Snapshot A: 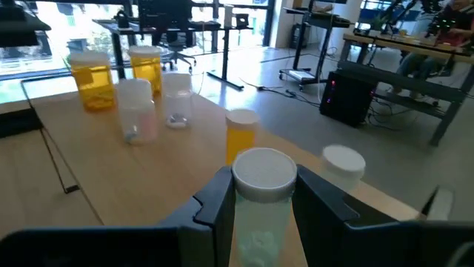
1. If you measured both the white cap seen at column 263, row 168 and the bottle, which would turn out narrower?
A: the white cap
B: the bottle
A
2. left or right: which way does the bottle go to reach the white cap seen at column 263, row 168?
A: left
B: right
B
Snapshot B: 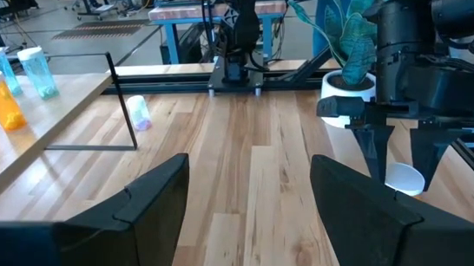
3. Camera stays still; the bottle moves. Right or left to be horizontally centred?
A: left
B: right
B
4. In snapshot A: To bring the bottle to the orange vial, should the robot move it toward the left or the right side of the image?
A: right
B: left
A
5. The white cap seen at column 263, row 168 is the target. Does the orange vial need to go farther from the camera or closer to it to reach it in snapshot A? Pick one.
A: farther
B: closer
B
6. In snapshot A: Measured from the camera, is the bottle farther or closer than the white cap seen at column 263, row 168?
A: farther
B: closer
A
